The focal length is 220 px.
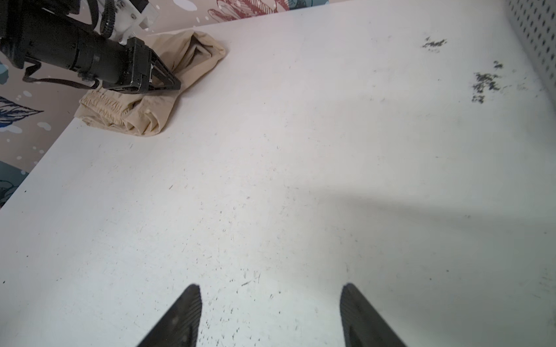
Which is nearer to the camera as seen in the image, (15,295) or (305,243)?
(305,243)

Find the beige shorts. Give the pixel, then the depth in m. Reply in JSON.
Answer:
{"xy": [110, 106], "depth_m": 0.446}

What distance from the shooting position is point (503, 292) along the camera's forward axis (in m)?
0.18

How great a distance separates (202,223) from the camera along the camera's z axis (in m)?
0.29

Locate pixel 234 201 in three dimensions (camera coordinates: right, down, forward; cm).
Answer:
(-5.9, 3.5, 29.6)

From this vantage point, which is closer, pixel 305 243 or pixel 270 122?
pixel 305 243

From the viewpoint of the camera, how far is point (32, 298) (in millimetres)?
323

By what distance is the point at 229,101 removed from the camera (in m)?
0.39

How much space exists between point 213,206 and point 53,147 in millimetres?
510

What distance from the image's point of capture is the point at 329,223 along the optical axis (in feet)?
0.81

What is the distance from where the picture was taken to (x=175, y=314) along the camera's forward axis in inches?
2.92

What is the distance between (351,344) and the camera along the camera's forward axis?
0.281ft

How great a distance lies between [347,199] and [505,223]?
0.13m

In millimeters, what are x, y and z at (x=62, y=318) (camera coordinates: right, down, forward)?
(-290, 182, 292)

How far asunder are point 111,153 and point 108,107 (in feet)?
0.32

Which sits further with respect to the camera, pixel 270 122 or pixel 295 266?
pixel 270 122

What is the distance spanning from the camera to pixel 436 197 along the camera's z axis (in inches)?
8.99

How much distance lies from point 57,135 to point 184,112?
1.477ft
